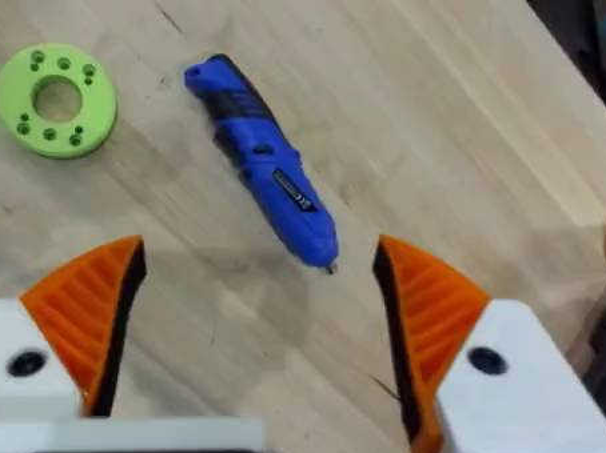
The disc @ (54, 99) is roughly 9.0 cm across.
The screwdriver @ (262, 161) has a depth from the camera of 40.4 cm.
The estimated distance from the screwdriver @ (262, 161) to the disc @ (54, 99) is 17.5 cm.
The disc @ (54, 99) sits 39.3 cm from the camera.
